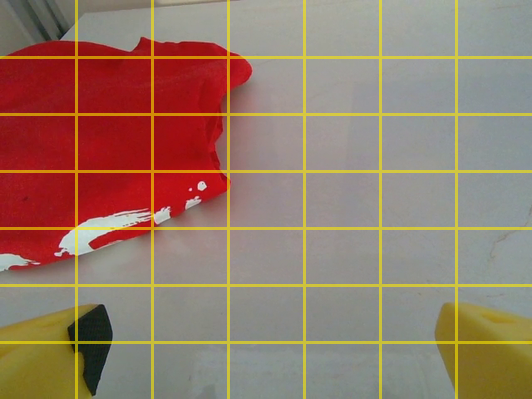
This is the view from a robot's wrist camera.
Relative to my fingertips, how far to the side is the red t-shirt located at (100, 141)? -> left by 3.5 in
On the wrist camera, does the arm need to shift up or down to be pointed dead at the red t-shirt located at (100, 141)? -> up
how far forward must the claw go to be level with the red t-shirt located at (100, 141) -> 3.8 in
